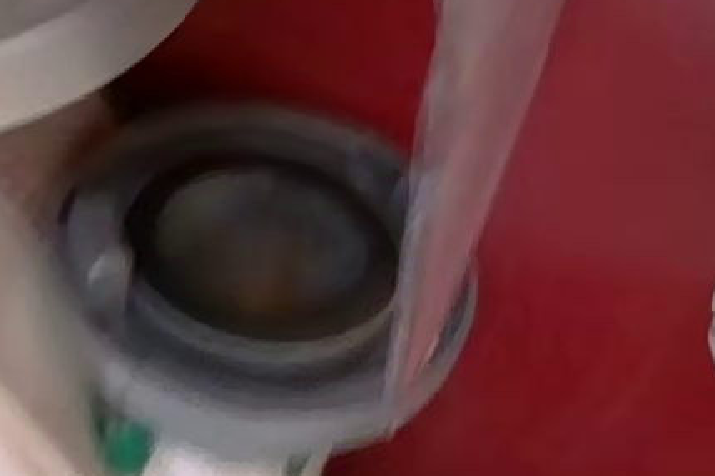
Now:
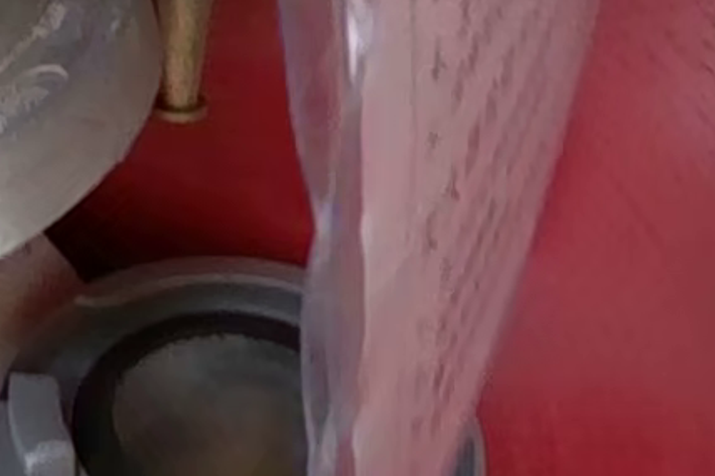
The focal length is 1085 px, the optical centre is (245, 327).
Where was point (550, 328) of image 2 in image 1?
[538, 170]
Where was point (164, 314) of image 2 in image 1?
[200, 150]
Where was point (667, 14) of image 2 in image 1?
out of view
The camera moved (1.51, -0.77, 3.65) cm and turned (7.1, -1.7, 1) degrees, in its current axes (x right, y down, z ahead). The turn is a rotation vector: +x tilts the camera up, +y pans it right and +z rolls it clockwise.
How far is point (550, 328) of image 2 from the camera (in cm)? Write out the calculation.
Match in image 1: (538, 170)
Lens distortion: small
Without the rotation = (538, 170) rotated by (-7.1, 1.7, -1) degrees = (568, 299)
Parallax in y = 299 - 328 = -29 px
Pixels from centre = 299 - 327 = -28 px
Depth = (focal length · move down - pixels from centre · move ahead) / parallax = (1085 · (-0.77) - (-28) · 3.65) / (-29) = (-835.45 - (-102.2)) / (-29) = -733.25 / (-29) = 25.3 cm
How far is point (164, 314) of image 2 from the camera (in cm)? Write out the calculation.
Match in image 1: (200, 150)
Lens distortion: small
Without the rotation = (200, 150) rotated by (-7.1, 1.7, -1) degrees = (231, 287)
Parallax in x = 231 - 164 = 67 px
Pixels from centre = 231 - 245 = -14 px
Depth = (focal length · move right - pixels from centre · move ahead) / parallax = (1085 · 1.51 - (-14) · 3.65) / 67 = (1638.35 - (-51.1)) / 67 = 1689.45 / 67 = 25.2 cm
